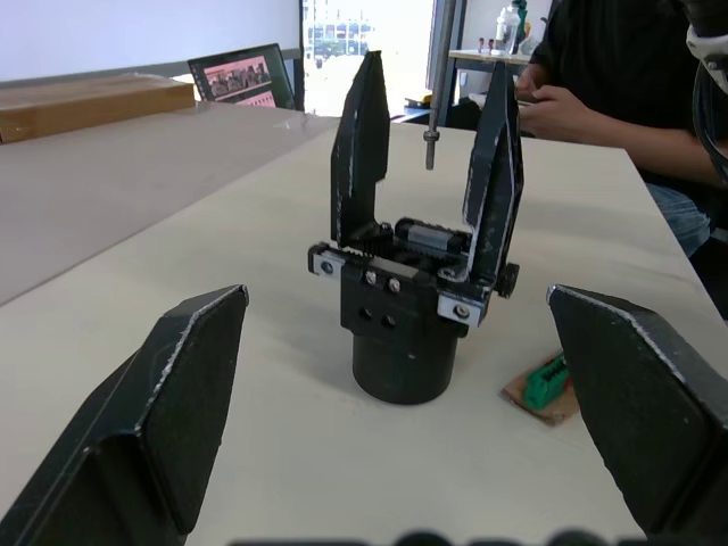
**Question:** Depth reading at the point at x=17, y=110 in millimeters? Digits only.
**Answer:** 494

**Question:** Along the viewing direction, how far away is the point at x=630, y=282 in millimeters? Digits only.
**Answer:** 300

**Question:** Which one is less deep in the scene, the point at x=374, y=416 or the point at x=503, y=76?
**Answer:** point at x=503, y=76

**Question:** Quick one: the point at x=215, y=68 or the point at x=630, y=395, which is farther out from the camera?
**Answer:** point at x=215, y=68

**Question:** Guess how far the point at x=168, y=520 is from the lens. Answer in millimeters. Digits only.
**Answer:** 67

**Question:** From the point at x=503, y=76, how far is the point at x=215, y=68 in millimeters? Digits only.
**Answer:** 810

